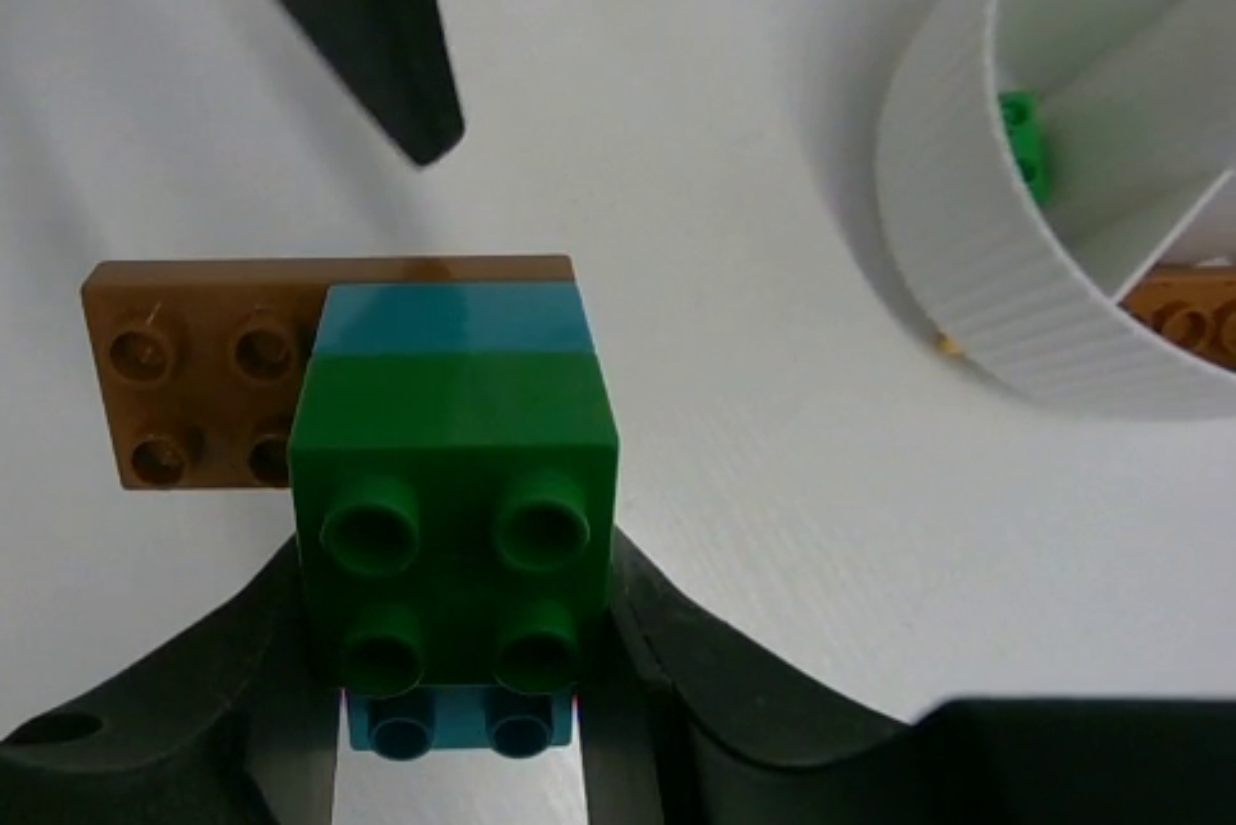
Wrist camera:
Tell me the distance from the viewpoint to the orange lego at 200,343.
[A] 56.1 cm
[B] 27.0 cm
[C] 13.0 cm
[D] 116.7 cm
C
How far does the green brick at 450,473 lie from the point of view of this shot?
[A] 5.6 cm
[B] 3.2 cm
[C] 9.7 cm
C
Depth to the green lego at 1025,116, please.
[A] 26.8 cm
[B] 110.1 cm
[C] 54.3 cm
A
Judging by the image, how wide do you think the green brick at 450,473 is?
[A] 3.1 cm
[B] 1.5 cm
A
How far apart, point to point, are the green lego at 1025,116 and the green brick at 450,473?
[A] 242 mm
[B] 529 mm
A
